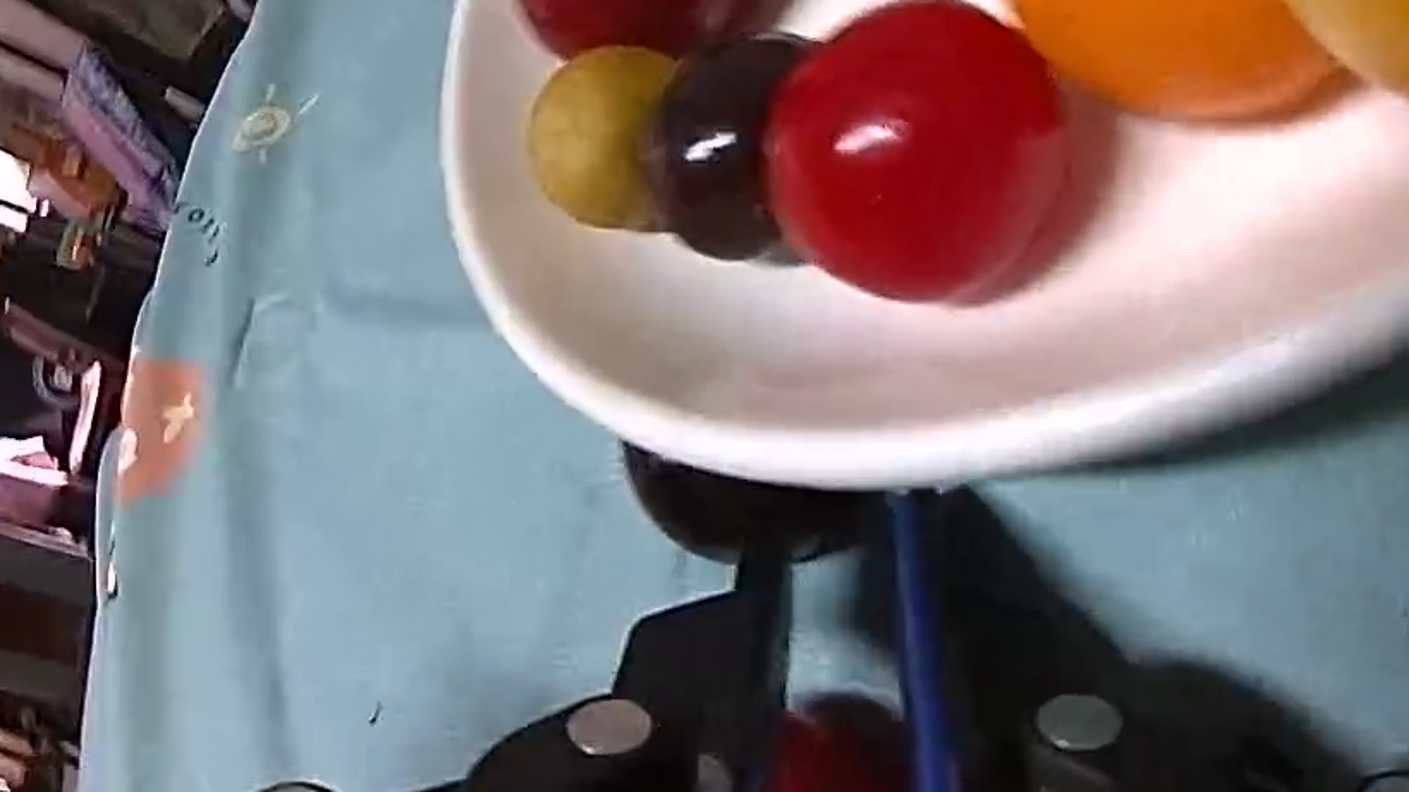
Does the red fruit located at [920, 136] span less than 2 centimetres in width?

No

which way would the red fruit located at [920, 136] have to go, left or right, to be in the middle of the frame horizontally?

left

